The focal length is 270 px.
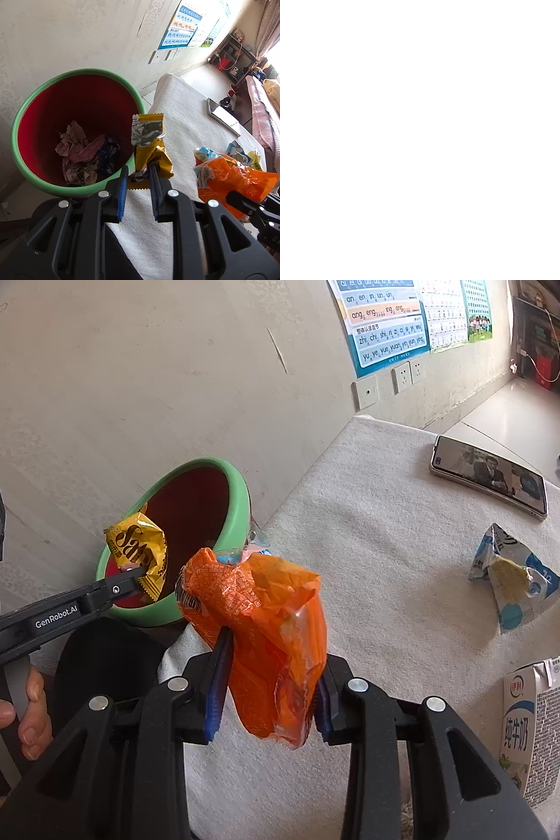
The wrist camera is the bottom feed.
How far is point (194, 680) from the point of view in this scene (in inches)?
3.15

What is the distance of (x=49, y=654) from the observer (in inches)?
20.82

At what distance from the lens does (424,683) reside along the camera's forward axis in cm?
16.6

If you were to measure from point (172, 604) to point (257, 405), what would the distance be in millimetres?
431

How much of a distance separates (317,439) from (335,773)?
0.66 metres

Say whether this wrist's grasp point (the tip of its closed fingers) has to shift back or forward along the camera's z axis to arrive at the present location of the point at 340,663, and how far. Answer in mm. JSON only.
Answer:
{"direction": "back", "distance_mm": 36}

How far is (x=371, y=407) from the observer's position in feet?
2.05

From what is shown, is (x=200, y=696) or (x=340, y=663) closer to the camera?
(x=200, y=696)

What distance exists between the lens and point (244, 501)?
0.931ft

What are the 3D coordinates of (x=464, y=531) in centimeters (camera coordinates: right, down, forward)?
(18.2, -3.0, 21.4)

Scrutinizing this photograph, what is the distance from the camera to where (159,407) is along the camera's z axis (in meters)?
0.37

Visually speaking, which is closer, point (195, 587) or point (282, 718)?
point (282, 718)

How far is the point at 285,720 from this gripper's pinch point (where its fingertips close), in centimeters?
4.4

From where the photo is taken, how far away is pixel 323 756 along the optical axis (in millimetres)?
160

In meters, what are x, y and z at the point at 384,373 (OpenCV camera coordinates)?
(0.302, -0.525, 0.566)

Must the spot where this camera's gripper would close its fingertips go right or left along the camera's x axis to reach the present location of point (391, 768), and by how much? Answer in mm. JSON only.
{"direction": "right", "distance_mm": 33}

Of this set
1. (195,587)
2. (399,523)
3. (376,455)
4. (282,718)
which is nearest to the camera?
(282,718)

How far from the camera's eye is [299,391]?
1.630ft

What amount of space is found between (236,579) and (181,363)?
0.44 metres

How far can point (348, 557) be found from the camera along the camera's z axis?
24.2 centimetres

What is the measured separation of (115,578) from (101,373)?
0.38 meters

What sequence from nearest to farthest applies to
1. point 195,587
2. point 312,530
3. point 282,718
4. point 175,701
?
point 175,701 < point 282,718 < point 195,587 < point 312,530

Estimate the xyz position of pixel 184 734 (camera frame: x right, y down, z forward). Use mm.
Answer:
(-27, 50, 61)

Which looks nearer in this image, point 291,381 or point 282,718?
point 282,718

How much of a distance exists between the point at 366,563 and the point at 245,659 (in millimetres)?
166

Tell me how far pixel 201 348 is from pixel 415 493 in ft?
1.36

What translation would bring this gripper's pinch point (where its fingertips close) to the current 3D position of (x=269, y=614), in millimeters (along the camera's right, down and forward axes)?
(2, -22, -33)
